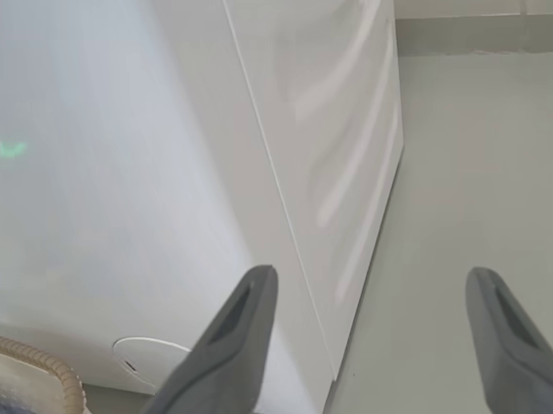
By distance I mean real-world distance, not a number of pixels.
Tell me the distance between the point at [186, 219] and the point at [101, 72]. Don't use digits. Three inches.
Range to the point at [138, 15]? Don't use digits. Eight inches.
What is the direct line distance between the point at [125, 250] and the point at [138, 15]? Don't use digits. Six inches.
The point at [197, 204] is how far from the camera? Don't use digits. Ten inches.
